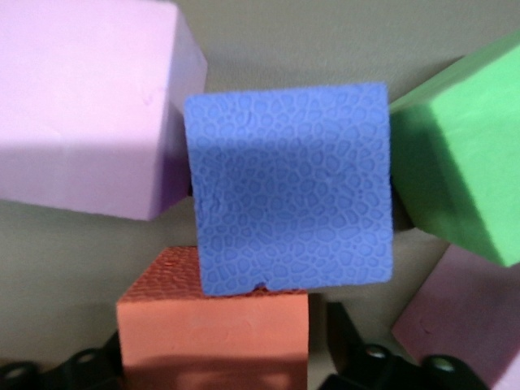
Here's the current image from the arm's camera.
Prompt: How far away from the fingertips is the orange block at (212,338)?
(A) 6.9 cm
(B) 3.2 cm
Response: A

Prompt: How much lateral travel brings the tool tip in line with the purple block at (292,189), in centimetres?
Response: 1.9 cm right

